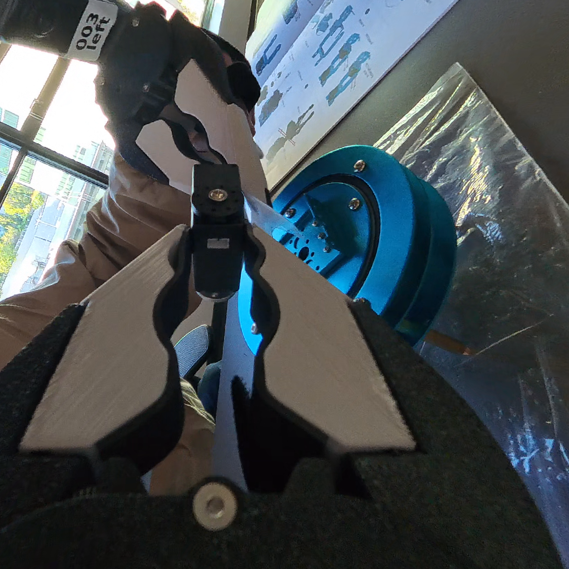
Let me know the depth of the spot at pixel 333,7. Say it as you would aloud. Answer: Forty-one centimetres.
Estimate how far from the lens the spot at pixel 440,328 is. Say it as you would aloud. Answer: Twenty-two centimetres.
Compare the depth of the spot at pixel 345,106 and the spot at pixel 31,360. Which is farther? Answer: The spot at pixel 345,106.
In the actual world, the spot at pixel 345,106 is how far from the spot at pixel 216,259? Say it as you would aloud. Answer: Twenty-seven centimetres.
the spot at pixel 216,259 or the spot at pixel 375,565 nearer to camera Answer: The spot at pixel 375,565.
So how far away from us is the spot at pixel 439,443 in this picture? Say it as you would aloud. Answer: Seven centimetres.
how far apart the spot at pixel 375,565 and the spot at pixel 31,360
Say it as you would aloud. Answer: Seven centimetres.
